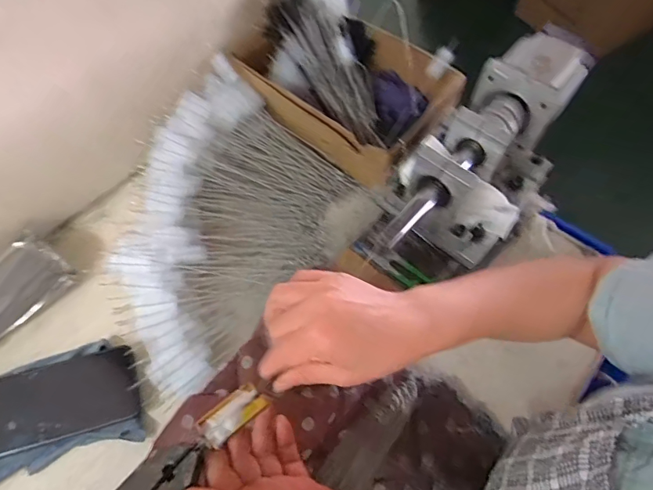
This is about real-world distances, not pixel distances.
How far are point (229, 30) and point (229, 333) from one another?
409mm

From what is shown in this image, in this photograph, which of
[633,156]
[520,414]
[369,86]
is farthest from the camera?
[633,156]

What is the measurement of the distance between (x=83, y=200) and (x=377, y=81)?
0.441m

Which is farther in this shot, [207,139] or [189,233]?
[207,139]

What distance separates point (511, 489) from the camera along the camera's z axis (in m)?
0.300

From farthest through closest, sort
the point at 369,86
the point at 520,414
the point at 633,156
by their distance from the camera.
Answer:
1. the point at 633,156
2. the point at 369,86
3. the point at 520,414

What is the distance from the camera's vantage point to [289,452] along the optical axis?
35.0 cm

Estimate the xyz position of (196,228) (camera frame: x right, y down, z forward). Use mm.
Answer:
(-159, -20, 537)

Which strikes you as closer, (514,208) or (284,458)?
(284,458)

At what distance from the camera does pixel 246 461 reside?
32.6 cm

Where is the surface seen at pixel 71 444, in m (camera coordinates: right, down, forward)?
(-0.261, 0.205, 0.452)

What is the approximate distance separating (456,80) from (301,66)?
0.217 meters

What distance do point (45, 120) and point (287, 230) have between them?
30.5 cm

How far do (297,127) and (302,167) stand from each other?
6.0cm

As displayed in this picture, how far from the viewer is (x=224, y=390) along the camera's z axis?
1.394ft

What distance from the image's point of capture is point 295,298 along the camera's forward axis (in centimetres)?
32.9

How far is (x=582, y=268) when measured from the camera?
378 mm

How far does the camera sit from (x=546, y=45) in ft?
1.629

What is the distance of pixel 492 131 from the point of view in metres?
0.447

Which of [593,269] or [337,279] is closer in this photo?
[337,279]

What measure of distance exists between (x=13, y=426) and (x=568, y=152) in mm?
1873

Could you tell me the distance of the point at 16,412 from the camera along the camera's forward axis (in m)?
0.452

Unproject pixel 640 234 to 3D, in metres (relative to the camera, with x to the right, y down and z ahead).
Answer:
(1.273, -0.043, 1.790)
